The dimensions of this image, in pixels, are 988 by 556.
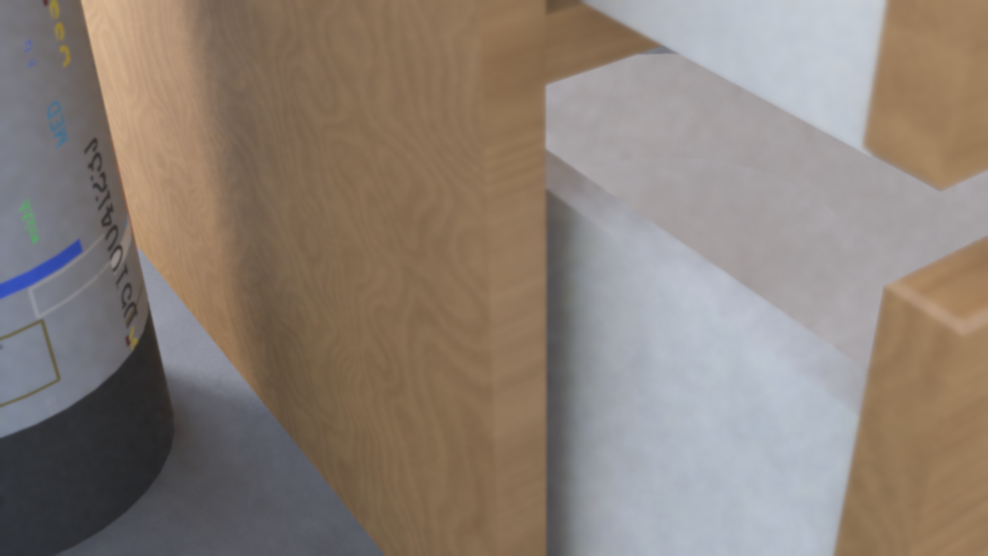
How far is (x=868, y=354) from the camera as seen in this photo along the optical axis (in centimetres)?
31.2

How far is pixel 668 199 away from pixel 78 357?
19.0cm

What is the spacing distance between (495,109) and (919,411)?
0.07m

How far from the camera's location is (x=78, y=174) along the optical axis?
275 mm

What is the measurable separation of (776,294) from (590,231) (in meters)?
0.16

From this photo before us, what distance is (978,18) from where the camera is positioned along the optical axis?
130 millimetres

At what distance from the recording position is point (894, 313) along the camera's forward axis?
0.509 feet

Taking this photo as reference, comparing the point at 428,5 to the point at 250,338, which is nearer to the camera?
the point at 428,5

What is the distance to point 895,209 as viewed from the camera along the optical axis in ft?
1.25

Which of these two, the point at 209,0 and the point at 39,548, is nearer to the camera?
the point at 209,0

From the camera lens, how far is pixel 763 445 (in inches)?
7.54

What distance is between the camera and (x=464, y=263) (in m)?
0.21

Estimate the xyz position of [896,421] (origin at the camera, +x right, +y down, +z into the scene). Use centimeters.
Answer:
(5.1, 1.8, 16.2)

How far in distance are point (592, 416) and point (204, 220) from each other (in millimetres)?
147

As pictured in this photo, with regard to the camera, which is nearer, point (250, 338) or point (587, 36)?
point (587, 36)

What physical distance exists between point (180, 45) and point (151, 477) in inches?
4.33

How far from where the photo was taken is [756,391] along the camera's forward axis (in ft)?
0.62

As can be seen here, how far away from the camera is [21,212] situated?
263 mm

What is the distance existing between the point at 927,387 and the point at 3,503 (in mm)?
220

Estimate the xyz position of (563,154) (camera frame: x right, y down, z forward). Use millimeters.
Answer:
(23, -41, 417)

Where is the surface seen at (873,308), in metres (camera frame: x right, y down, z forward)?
(0.102, 0.008, 0.343)

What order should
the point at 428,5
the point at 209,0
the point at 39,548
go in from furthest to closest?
1. the point at 39,548
2. the point at 209,0
3. the point at 428,5

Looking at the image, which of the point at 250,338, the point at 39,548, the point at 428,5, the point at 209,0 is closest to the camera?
the point at 428,5
